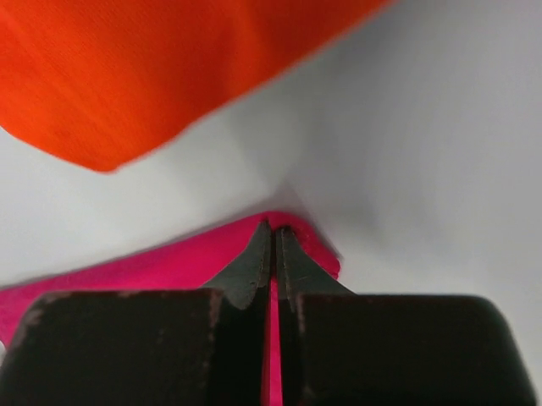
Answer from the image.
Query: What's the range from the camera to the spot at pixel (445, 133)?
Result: Roughly 4.7 inches.
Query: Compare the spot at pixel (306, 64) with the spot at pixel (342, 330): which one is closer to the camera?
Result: The spot at pixel (342, 330).
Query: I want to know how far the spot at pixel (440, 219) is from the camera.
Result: Roughly 5.3 inches.
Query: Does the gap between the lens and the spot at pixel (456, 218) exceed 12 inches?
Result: No.
